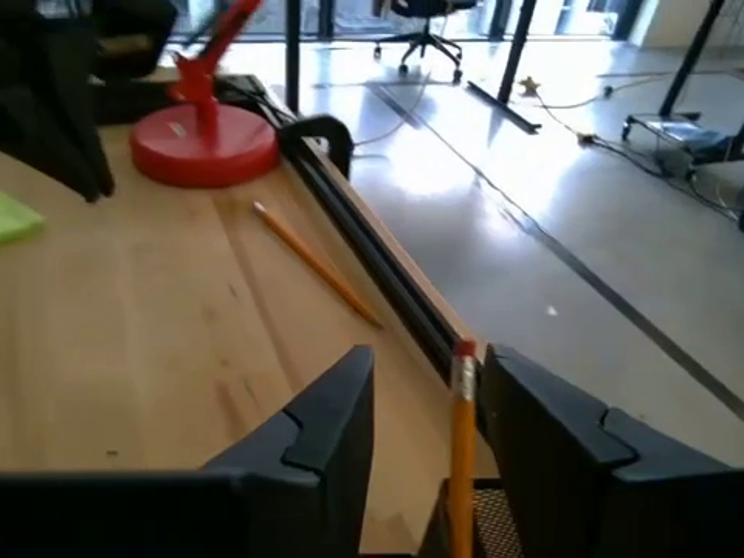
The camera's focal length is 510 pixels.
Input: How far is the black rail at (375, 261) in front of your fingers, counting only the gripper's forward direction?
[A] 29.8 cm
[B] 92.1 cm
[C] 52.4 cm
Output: [A] 29.8 cm
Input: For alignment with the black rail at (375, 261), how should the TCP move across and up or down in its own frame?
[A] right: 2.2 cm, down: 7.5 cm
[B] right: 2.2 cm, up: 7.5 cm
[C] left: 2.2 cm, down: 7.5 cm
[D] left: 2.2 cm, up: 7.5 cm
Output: [C] left: 2.2 cm, down: 7.5 cm
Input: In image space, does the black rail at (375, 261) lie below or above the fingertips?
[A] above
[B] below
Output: [A] above
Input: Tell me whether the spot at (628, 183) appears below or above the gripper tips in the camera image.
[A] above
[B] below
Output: [A] above
